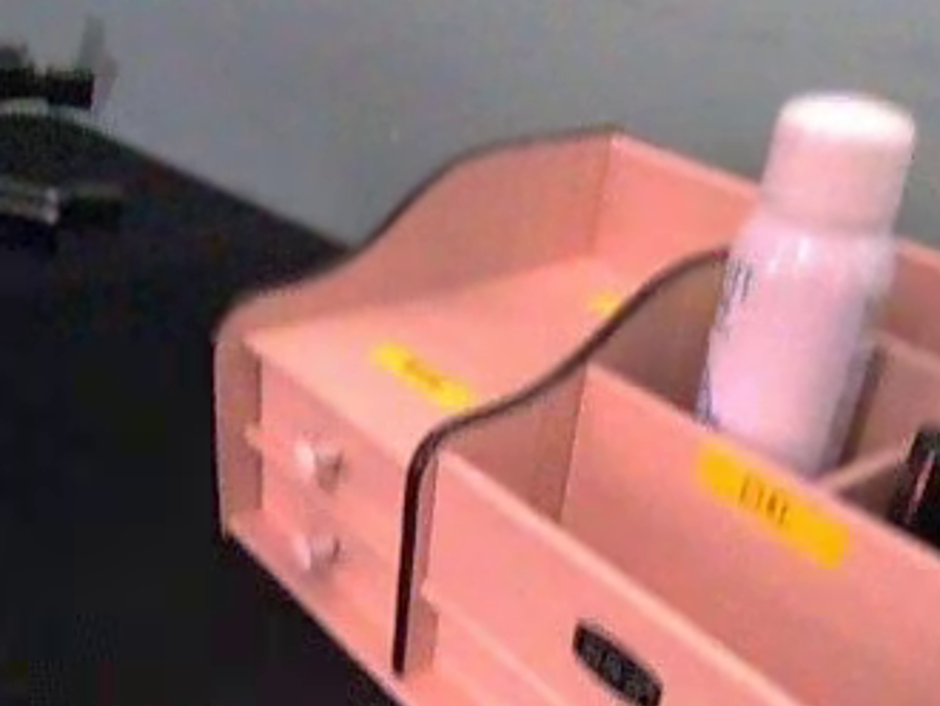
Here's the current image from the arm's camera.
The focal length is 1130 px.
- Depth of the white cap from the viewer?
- 0.281 metres.
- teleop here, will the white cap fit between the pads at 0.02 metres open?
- No.
